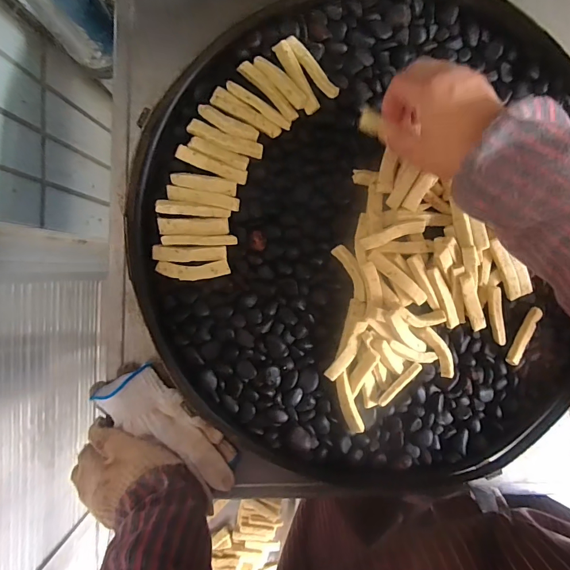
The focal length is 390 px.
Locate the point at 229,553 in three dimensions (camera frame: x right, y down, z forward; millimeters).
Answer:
(-98, 489, 699)

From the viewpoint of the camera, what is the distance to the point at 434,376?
431 millimetres

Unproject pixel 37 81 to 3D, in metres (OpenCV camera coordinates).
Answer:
(-0.336, -0.277, 0.572)

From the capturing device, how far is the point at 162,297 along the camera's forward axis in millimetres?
420

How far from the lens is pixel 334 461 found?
17.06 inches

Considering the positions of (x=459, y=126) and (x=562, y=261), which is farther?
(x=459, y=126)

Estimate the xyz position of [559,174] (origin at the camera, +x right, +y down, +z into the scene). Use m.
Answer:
(0.188, -0.076, 0.250)

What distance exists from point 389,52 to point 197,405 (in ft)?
1.424

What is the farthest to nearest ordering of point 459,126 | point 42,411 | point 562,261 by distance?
point 42,411, point 459,126, point 562,261

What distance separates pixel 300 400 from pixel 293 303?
11.0 centimetres

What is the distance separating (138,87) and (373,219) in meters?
0.309

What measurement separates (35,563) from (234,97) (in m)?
0.917

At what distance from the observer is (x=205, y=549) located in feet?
1.278

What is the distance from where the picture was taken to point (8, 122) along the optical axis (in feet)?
1.725

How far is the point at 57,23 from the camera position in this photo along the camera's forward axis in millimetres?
502

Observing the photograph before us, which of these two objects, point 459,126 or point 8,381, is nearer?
point 459,126

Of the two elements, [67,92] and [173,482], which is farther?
[67,92]

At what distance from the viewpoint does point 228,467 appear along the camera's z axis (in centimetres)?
45.9

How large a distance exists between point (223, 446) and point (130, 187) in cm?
30.5

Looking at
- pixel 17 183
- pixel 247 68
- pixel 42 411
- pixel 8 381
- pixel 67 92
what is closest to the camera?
pixel 247 68

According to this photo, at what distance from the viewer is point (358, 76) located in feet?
1.397

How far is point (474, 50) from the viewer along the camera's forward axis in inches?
16.92

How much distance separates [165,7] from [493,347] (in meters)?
0.545
